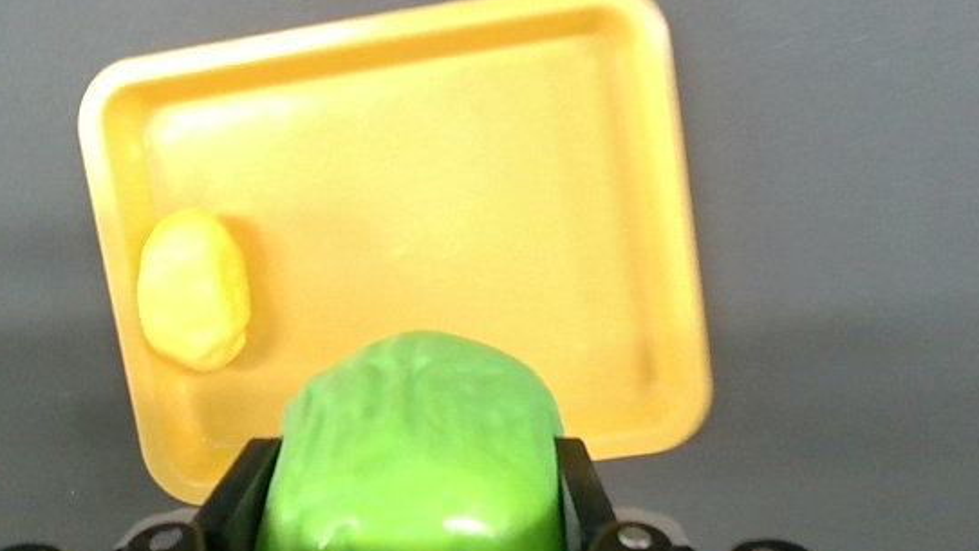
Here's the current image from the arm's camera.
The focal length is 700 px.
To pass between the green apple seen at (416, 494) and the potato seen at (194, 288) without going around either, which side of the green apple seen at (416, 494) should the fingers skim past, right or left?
left

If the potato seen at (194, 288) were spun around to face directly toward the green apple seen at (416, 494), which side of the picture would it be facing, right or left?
right

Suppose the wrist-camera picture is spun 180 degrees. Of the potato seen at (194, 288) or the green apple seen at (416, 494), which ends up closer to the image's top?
the green apple

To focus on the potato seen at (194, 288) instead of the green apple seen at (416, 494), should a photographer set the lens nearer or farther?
farther

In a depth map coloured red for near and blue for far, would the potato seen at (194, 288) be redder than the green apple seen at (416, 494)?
no

